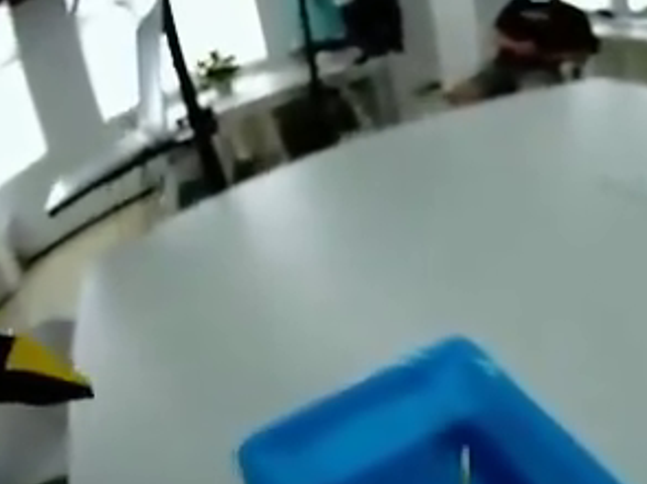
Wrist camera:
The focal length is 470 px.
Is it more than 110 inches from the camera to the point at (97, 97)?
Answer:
Yep.
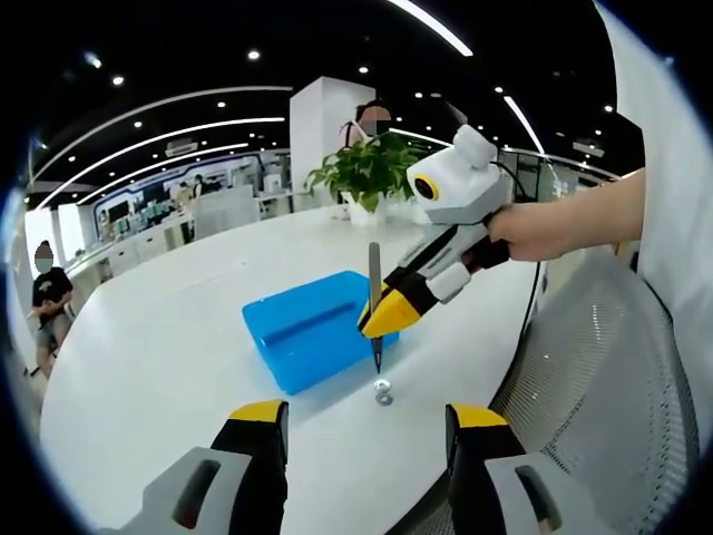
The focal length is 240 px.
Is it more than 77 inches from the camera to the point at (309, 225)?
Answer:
Nope.
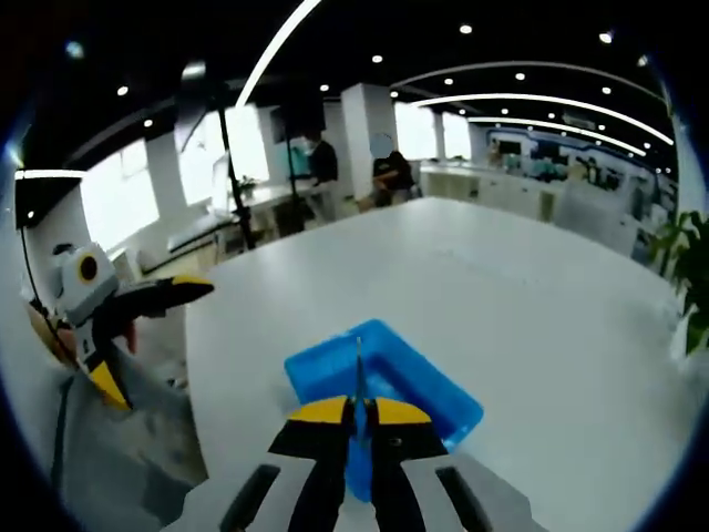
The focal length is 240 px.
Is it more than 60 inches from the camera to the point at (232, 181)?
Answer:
Nope.
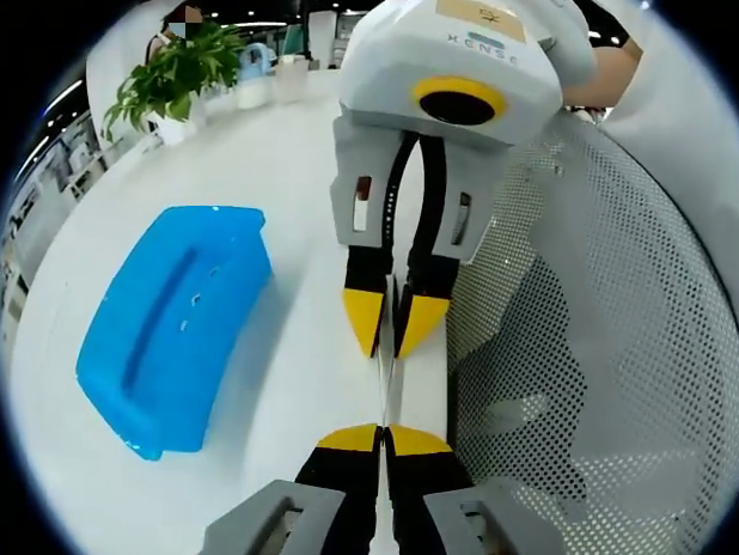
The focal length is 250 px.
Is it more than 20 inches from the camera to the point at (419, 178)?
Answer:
Nope.
